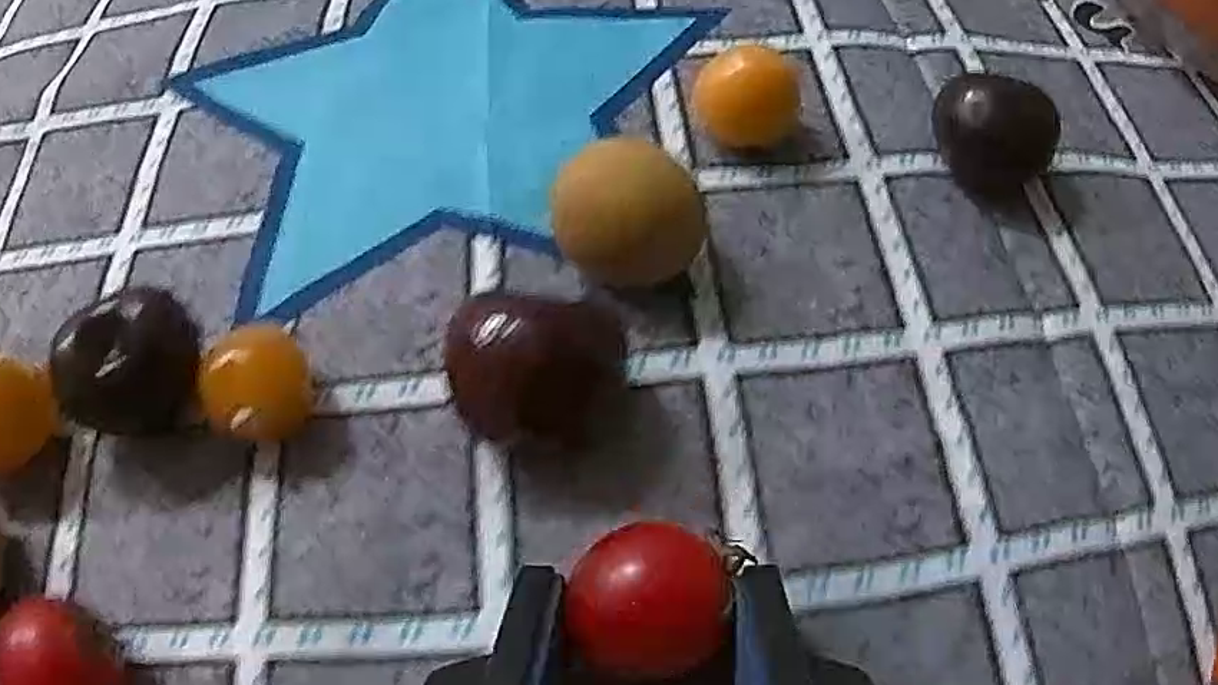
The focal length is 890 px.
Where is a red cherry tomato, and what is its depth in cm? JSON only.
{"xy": [644, 612], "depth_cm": 11.1}
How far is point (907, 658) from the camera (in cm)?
12.7
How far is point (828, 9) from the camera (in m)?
0.209
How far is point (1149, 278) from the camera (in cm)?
16.9
